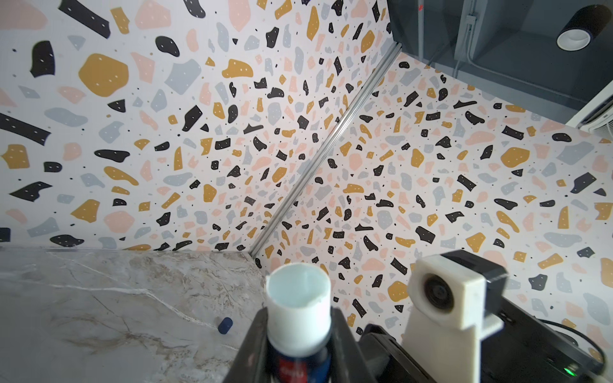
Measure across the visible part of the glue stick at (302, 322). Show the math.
Actual size ≈ 2.3 cm
Opposite edges: (267, 323), (330, 322)
Size in pixels = sqrt((330 - 267)^2 + (323 - 322)^2) = 63 px
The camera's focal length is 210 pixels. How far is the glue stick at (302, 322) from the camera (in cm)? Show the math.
Depth = focal length * actual size / size in pixels = 210 * 2.3 / 63 = 7.7 cm
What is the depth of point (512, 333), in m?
0.161
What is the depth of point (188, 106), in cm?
45.6
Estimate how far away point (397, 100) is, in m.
0.775
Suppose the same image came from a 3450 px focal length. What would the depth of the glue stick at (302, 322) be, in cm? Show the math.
Depth = focal length * actual size / size in pixels = 3450 * 2.3 / 63 = 126.0 cm
